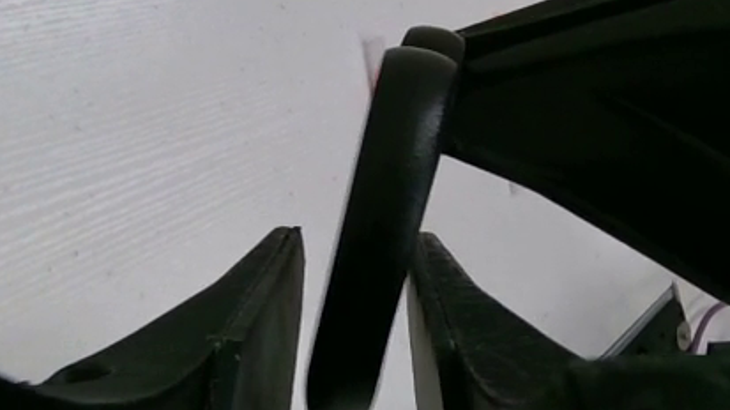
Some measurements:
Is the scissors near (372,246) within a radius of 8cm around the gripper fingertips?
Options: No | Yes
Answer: Yes
